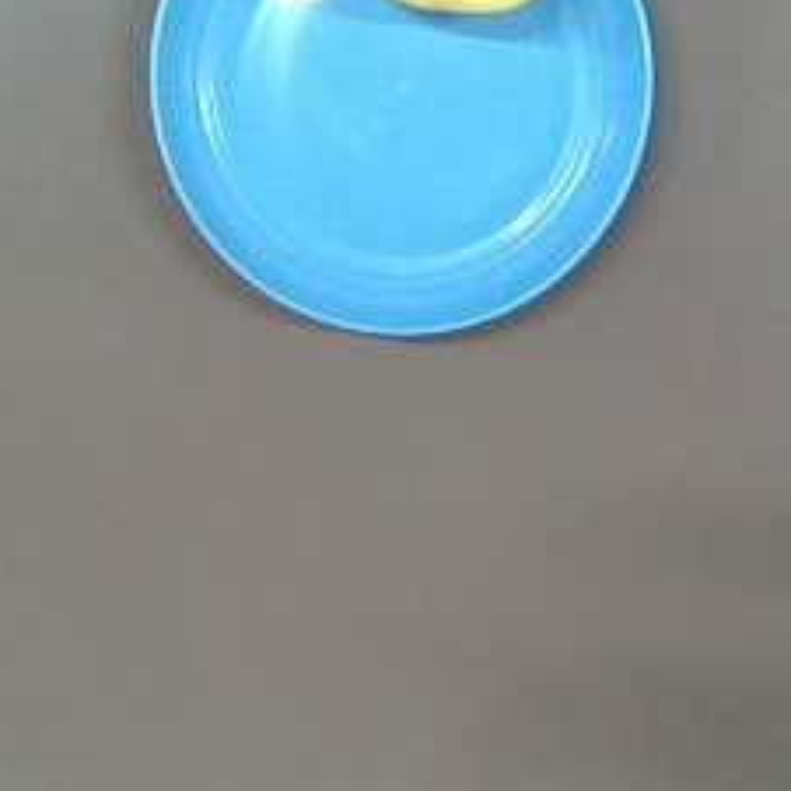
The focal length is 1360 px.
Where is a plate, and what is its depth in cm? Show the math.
Position in the image: (400, 169)
Edges: (152, 77), (652, 77)
Apparent span = 652 - 152 = 500 px
Real span: about 20.0 cm
Depth = focal length * real span / apparent span = 1360 * 20.0 / 500 = 54.4 cm
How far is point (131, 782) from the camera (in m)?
0.626
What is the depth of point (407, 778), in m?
0.628
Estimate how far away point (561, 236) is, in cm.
56.1
